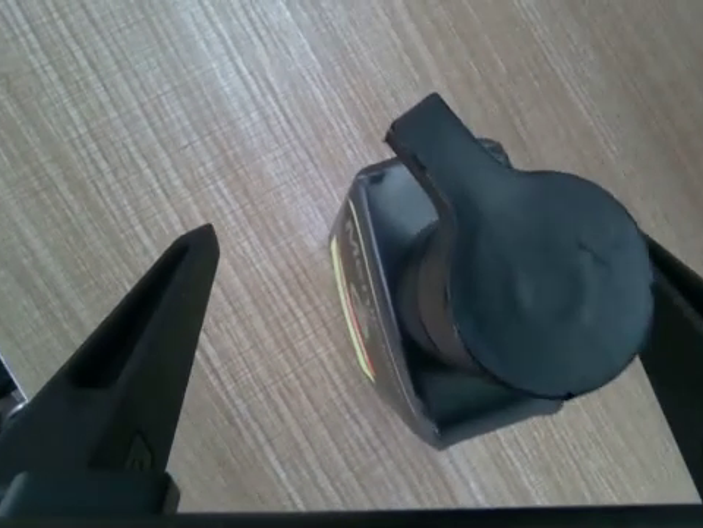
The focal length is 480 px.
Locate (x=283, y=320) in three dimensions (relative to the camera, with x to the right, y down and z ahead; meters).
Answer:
(-0.027, 0.023, 0.196)

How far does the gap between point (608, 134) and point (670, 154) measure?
33 millimetres

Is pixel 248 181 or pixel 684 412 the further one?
pixel 248 181

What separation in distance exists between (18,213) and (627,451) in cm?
27.3

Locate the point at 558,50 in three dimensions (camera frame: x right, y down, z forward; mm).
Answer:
(97, -100, 219)

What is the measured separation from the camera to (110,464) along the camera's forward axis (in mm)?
70

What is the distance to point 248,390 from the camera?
193mm

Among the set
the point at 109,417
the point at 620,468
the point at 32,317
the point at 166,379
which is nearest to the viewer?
the point at 109,417

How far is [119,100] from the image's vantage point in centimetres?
19.4

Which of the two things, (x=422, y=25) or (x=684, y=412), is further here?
(x=422, y=25)

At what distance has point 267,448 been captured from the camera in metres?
0.19

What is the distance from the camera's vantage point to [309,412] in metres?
0.20

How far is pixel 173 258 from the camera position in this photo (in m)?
0.11

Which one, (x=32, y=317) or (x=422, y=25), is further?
(x=422, y=25)

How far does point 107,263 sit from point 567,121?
8.17 inches

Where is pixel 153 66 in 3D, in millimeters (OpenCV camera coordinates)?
(-81, -80, 197)

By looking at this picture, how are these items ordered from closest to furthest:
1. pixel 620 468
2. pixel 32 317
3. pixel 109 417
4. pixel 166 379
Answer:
1. pixel 109 417
2. pixel 166 379
3. pixel 32 317
4. pixel 620 468

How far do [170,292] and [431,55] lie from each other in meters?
0.17

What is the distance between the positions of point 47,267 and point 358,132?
0.439 feet

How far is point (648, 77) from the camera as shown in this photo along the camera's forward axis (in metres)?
0.22

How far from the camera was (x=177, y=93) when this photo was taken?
0.20 meters

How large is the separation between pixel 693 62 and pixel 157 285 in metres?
0.27

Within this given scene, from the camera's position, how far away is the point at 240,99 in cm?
20.0
